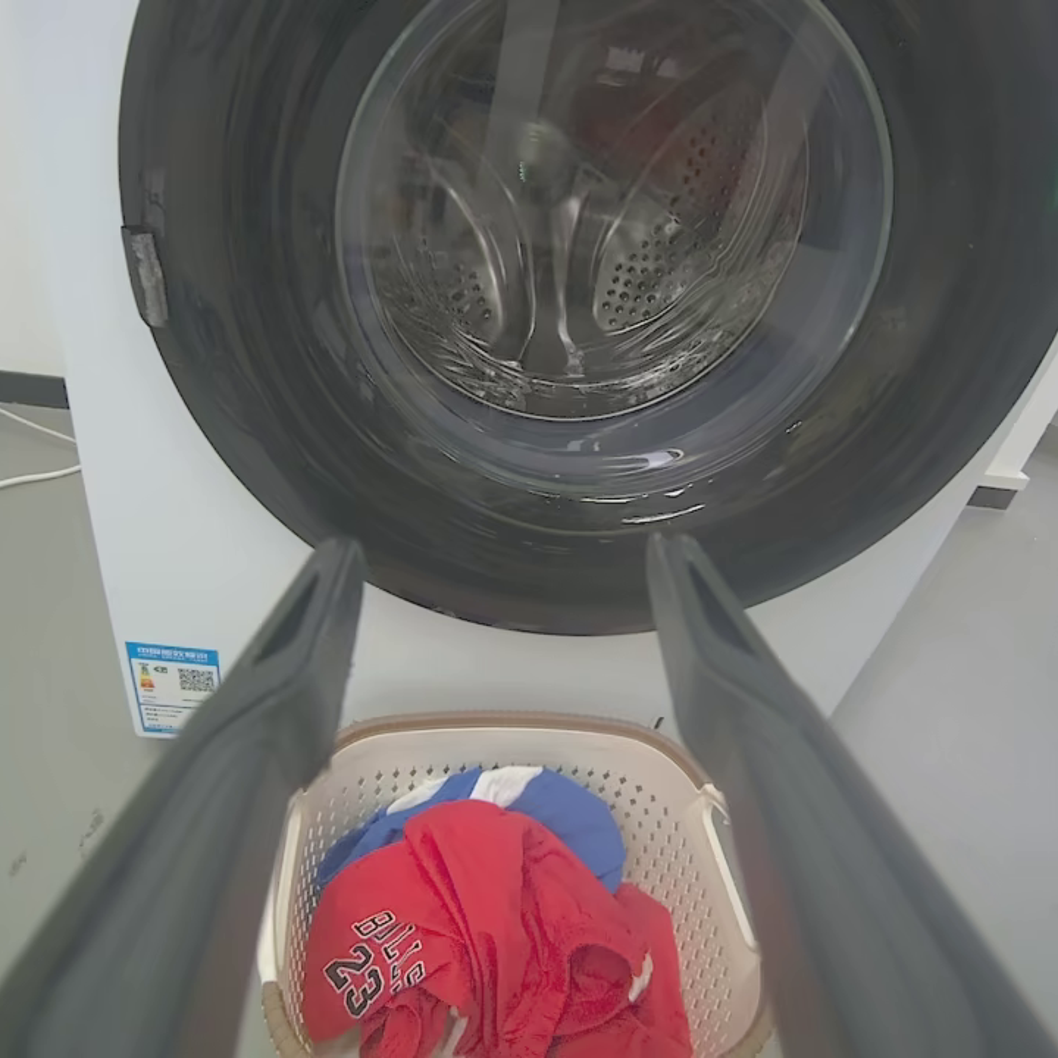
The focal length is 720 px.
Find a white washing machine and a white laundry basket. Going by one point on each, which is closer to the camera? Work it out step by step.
White washing machine: at (547, 281), depth ≈ 44.9 cm
White laundry basket: at (403, 751), depth ≈ 53.2 cm
Comparison: 44.9 < 53.2
Closer: white washing machine
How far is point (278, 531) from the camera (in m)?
0.489
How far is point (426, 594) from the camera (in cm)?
48.5
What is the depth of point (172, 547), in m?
0.495
